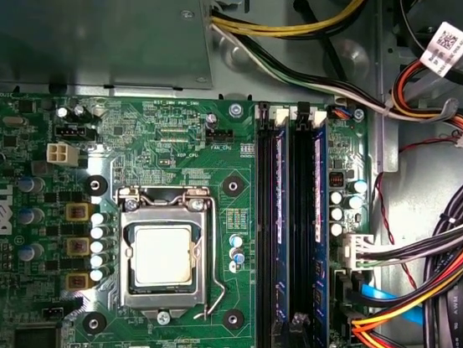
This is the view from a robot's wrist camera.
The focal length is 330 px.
Looking at the gripper camera image, is the CPU socket located at (166, 224) wider than 10 cm?
no
Keeping the camera still, which direction would the green motherboard located at (90, 163) have to move to be centred left-to-right in the image? Answer left or right.
right
which way does the green motherboard located at (90, 163) need to move to get to the CPU socket located at (166, 224)? left or right?
right
